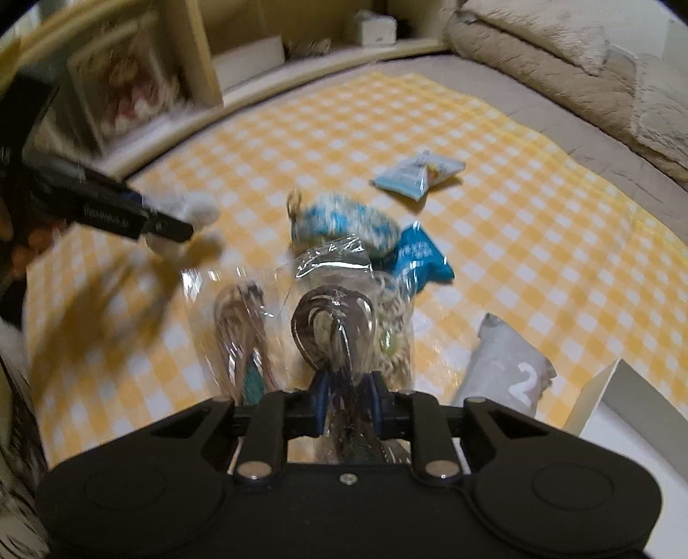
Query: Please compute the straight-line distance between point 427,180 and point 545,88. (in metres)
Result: 0.549
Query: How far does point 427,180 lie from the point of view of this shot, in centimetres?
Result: 32.0
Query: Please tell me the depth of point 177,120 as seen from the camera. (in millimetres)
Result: 427
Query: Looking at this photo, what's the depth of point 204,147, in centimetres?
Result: 39.2
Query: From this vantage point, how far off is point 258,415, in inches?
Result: 3.0
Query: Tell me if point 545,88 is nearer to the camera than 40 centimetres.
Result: no
